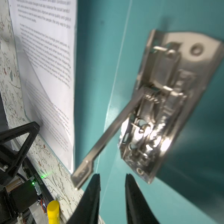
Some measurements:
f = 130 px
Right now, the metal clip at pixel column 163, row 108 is 6.3 cm from the gripper tips.
